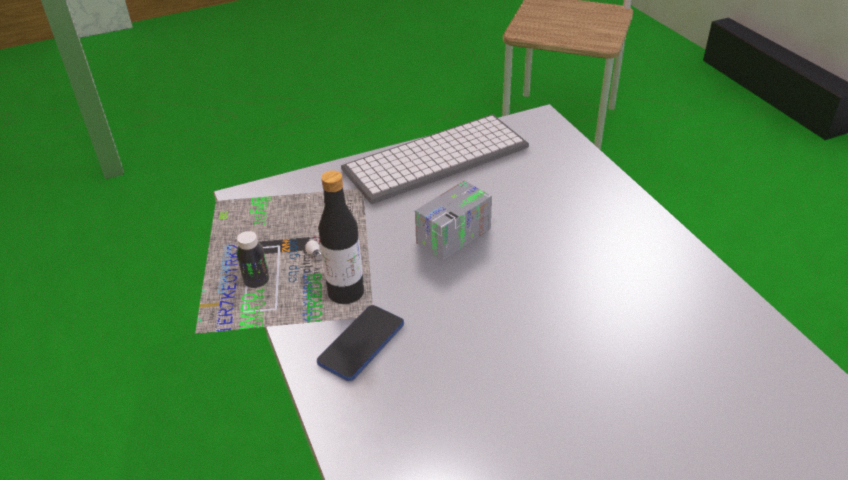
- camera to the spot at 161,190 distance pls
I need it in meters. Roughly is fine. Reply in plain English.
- Approximately 3.0 m.
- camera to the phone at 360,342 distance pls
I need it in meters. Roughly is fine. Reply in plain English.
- Approximately 1.2 m.
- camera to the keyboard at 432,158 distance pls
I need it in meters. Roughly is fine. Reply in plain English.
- Approximately 1.5 m.
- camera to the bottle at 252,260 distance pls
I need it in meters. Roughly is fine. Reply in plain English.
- Approximately 1.2 m.
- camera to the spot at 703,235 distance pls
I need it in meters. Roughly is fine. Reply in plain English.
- Approximately 2.7 m.
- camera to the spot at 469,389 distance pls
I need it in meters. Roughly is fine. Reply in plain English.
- Approximately 1.1 m.
